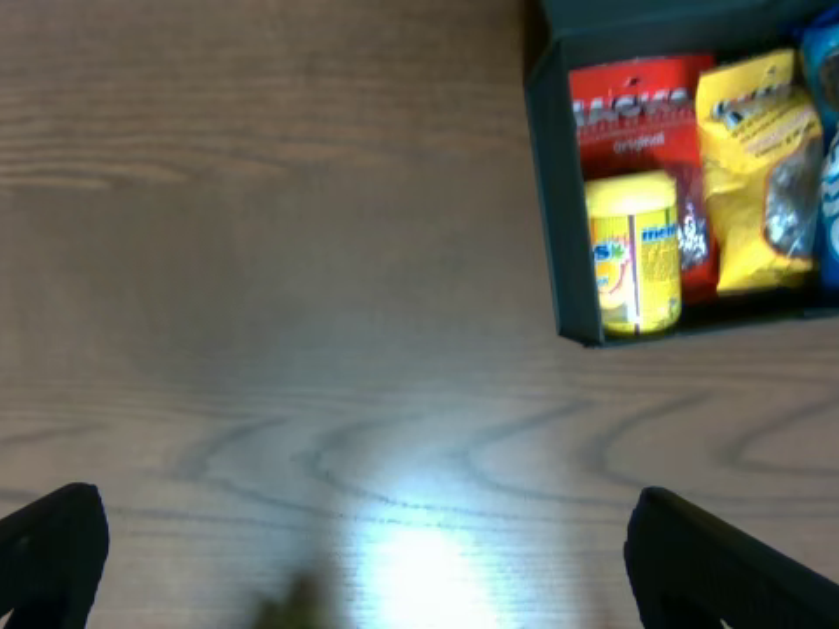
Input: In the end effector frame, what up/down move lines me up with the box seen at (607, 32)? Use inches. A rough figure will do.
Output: 3 in up
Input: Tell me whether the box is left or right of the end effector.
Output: right
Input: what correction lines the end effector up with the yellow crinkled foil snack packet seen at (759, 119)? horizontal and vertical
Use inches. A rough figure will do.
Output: 10 in right, then 1 in up
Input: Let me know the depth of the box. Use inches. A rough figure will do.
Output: 13 in
